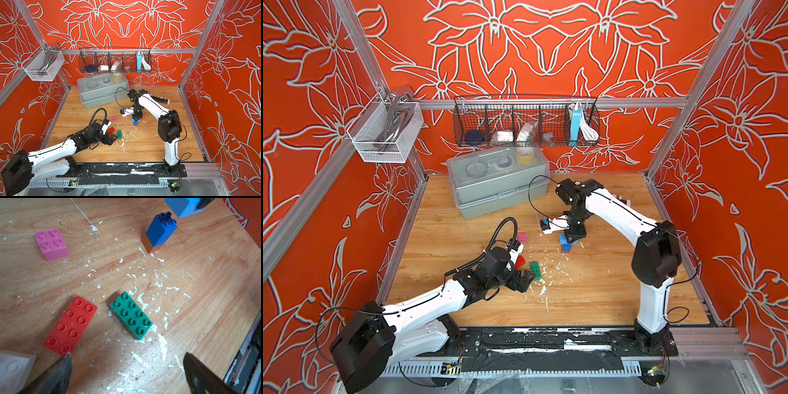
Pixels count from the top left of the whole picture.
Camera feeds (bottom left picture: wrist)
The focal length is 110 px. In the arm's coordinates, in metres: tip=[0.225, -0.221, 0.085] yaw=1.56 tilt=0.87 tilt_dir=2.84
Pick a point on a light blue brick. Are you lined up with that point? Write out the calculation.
Light blue brick: at (183, 206)
Going straight down, the gripper lands at: (109, 351)
Error right in the picture ≈ 0.061 m
Error up in the picture ≈ 0.156 m
Picture right, in the arm's axes = (cos(yaw), sin(yaw)) = (cos(1.56), sin(1.56)) = (0.011, 1.000)
Picture up, in the arm's axes = (-sin(yaw), cos(yaw)) = (-1.000, 0.011)
Move = error right × picture right + error up × picture up = 0.061 × (0.011, 1.000) + 0.156 × (-1.000, 0.011) = (-0.155, 0.063) m
Goal = tip + move = (0.225, -0.221) + (-0.155, 0.063) = (0.070, -0.158) m
Distance to move = √((-0.155)² + 0.063²) = 0.167 m
Lined up (within 0.02 m)? 0.167 ≥ 0.02, so no
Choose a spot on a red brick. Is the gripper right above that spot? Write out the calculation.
Red brick: at (70, 324)
Going straight down, the gripper lands at: (109, 351)
Error right in the picture ≈ -0.053 m
Error up in the picture ≈ 0.030 m
Picture right, in the arm's axes = (cos(yaw), sin(yaw)) = (cos(1.56), sin(1.56)) = (0.011, 1.000)
Picture up, in the arm's axes = (-sin(yaw), cos(yaw)) = (-1.000, 0.011)
Move = error right × picture right + error up × picture up = -0.053 × (0.011, 1.000) + 0.030 × (-1.000, 0.011) = (-0.031, -0.053) m
Goal = tip + move = (0.225, -0.221) + (-0.031, -0.053) = (0.194, -0.274) m
Distance to move = √((-0.031)² + (-0.053)²) = 0.061 m
Lined up (within 0.02 m)? 0.061 ≥ 0.02, so no
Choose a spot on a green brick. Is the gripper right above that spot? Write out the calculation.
Green brick: at (131, 315)
Going straight down, the gripper lands at: (109, 351)
Error right in the picture ≈ 0.025 m
Error up in the picture ≈ 0.045 m
Picture right, in the arm's axes = (cos(yaw), sin(yaw)) = (cos(1.56), sin(1.56)) = (0.011, 1.000)
Picture up, in the arm's axes = (-sin(yaw), cos(yaw)) = (-1.000, 0.011)
Move = error right × picture right + error up × picture up = 0.025 × (0.011, 1.000) + 0.045 × (-1.000, 0.011) = (-0.045, 0.025) m
Goal = tip + move = (0.225, -0.221) + (-0.045, 0.025) = (0.180, -0.196) m
Distance to move = √((-0.045)² + 0.025²) = 0.051 m
Lined up (within 0.02 m)? 0.051 ≥ 0.02, so no
